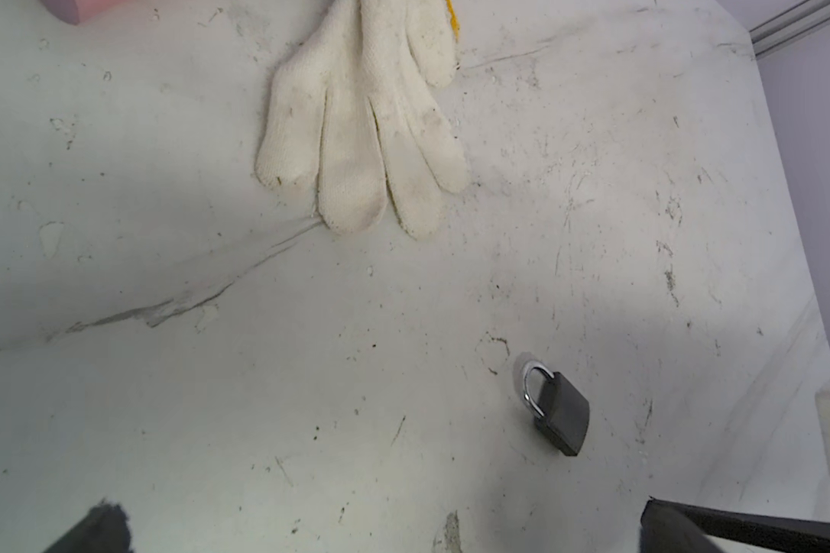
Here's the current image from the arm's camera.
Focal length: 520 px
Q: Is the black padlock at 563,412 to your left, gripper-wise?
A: no
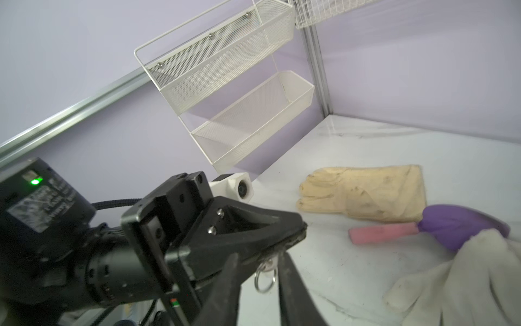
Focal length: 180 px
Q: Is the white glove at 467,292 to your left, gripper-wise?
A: no
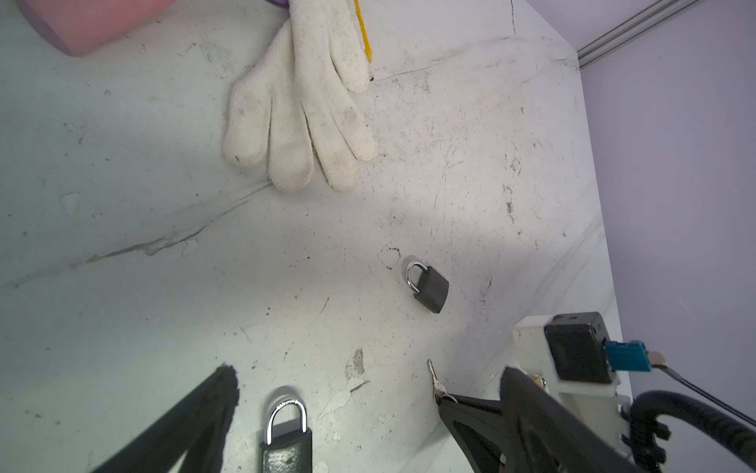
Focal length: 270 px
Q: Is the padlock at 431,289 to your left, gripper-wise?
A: no
